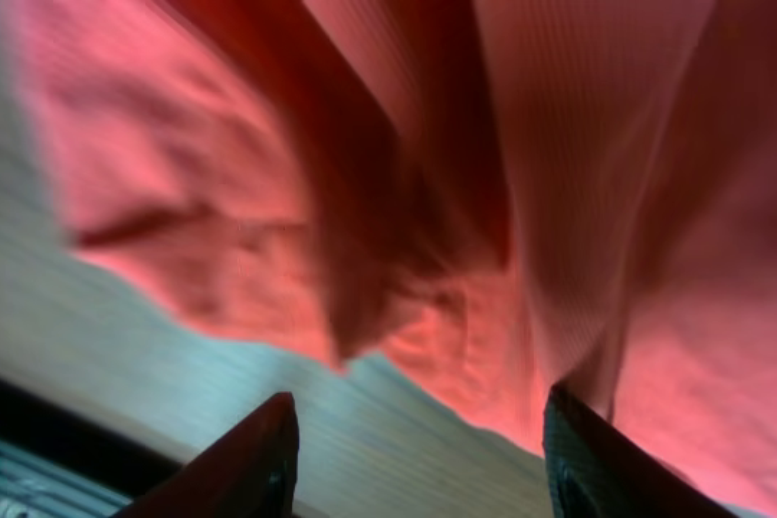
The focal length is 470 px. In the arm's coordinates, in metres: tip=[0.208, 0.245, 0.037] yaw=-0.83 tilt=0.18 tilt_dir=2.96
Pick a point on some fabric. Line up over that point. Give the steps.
Fabric: pixel (518, 193)
Where the gripper would land: (439, 301)
Error right in the picture ≈ 0.018 m
Error up in the picture ≈ 0.035 m
Picture right, in the arm's axes = (cos(yaw), sin(yaw)) = (cos(-0.83), sin(-0.83)) = (0.675, -0.738)
Picture up, in the arm's axes = (-sin(yaw), cos(yaw)) = (0.738, 0.675)
Move = error right × picture right + error up × picture up = 0.018 × (0.675, -0.738) + 0.035 × (0.738, 0.675) = (0.038, 0.010) m
Goal = tip + move = (0.208, 0.245) + (0.038, 0.010) = (0.246, 0.255) m
Length of the move = √(0.038² + 0.010²) = 0.039 m
Already lined up (within 0.02 m)? 0.039 ≥ 0.02, so no
